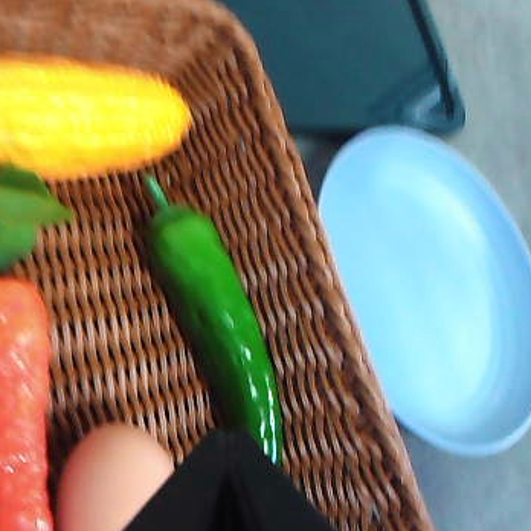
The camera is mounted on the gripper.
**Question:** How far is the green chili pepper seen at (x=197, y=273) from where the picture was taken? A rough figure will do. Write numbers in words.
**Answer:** twenty-nine centimetres

